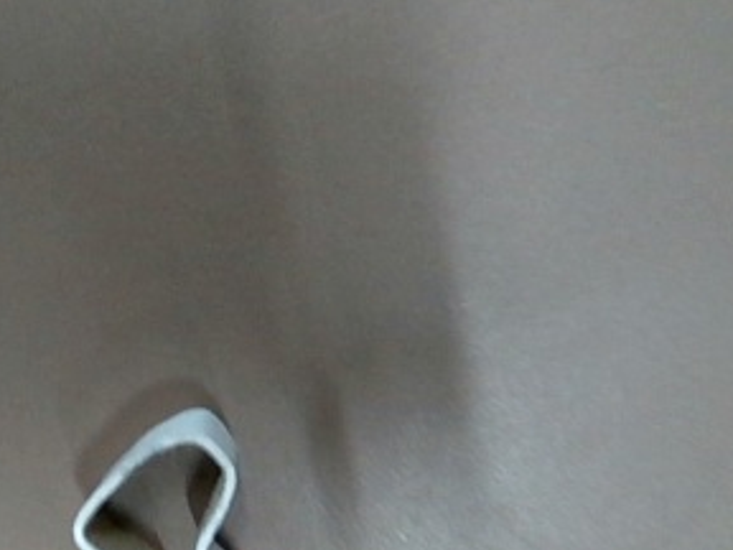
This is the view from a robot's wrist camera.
Query: Camera-to-spot at (225, 375) range?
Result: 0.206 metres.
Query: Camera-to-spot at (482, 59) range?
Result: 0.206 metres.
Query: Give me the depth of the spot at (711, 426).
Result: 0.215 metres.
Query: How far do you reckon the spot at (41, 118) is from the spot at (482, 59)?
Result: 0.090 metres.
Query: How far from the camera would you say the spot at (535, 375) is?
Result: 0.211 metres.
Query: Depth of the spot at (41, 118) from the viewer?
Result: 0.199 metres.
